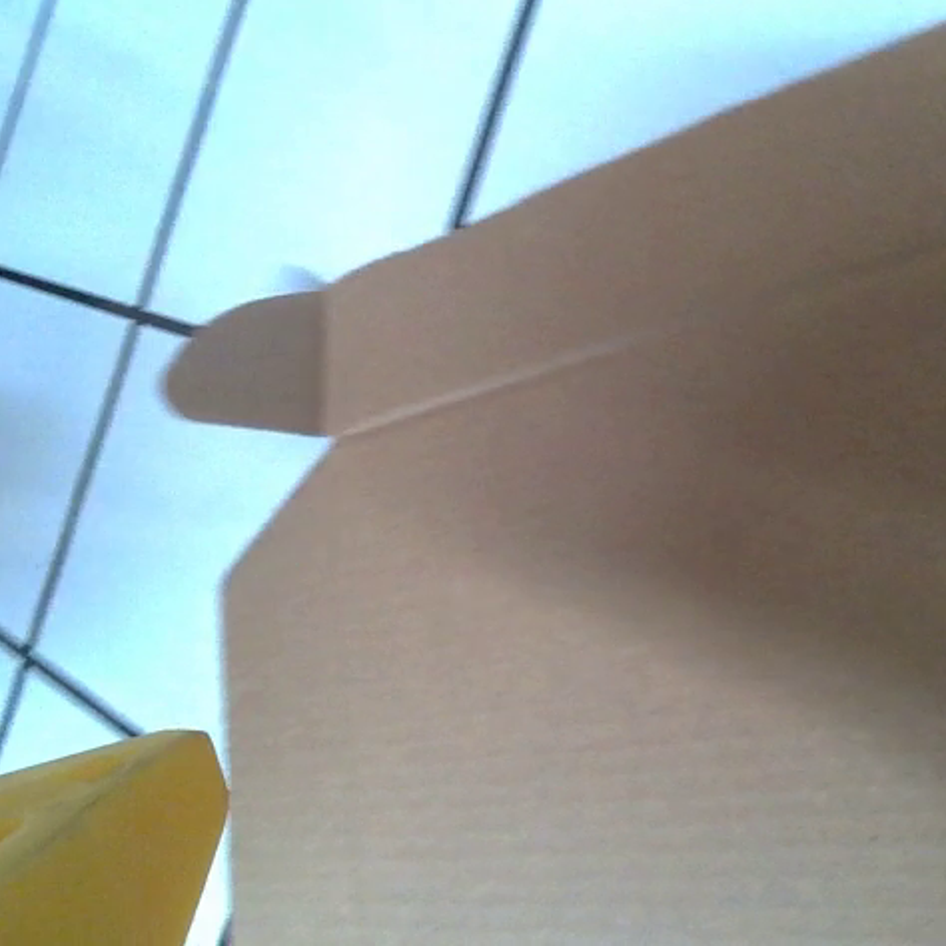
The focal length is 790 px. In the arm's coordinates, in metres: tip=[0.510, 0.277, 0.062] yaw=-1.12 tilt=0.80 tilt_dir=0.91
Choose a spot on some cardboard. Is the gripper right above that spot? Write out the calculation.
Cardboard: pixel (775, 458)
Where the gripper would land: (711, 733)
Gap right in the image ≈ 0.015 m
Gap up in the image ≈ 0.045 m
Image right, in the arm's axes = (cos(yaw), sin(yaw)) = (cos(-1.12), sin(-1.12)) = (0.436, -0.900)
Image up, in the arm's axes = (-sin(yaw), cos(yaw)) = (0.900, 0.436)
Move = gap right × image right + gap up × image up = 0.015 × (0.436, -0.900) + 0.045 × (0.900, 0.436) = (0.047, 0.006) m
Target = tip + move = (0.510, 0.277) + (0.047, 0.006) = (0.557, 0.283) m
Length of the move = √(0.047² + 0.006²) = 0.047 m
Lined up (within 0.02 m)? 0.047 ≥ 0.02, so no
